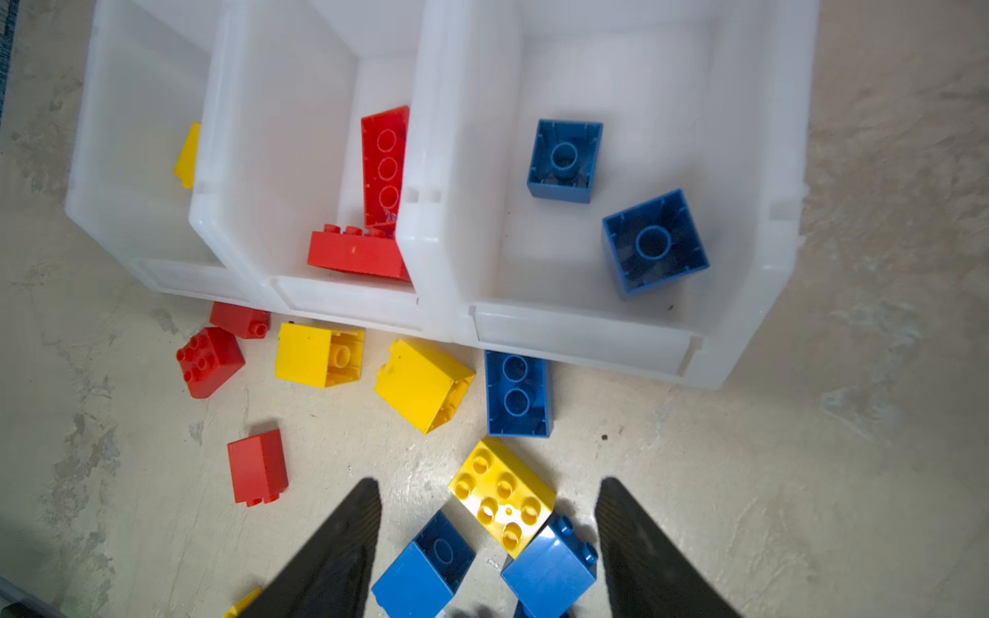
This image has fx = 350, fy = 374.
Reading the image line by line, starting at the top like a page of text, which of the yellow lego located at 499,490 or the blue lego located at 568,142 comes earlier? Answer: the blue lego
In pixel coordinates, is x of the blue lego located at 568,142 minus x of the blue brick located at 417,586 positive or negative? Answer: positive
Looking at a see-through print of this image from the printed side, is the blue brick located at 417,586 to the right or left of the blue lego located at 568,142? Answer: left
